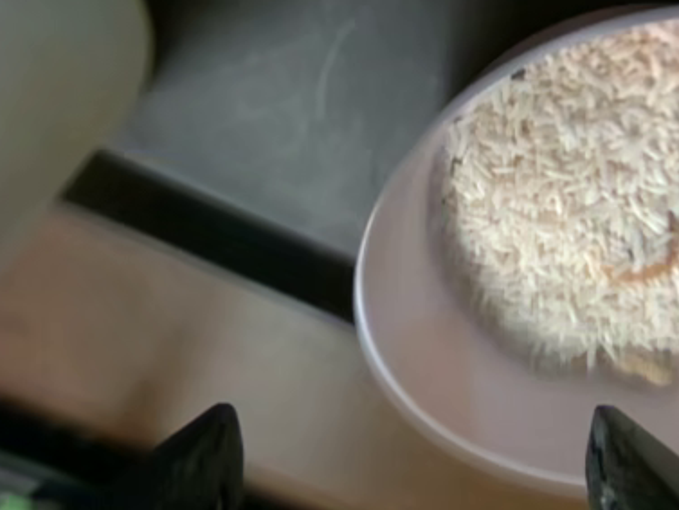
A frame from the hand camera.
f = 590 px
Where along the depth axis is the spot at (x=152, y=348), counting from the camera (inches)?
about 8.5 in
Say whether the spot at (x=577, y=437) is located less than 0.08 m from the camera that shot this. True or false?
false
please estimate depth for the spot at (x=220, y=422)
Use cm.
about 9.0 cm
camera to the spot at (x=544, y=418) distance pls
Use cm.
about 15.5 cm
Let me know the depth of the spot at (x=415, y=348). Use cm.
about 14.0 cm
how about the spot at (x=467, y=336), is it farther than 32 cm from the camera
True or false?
false
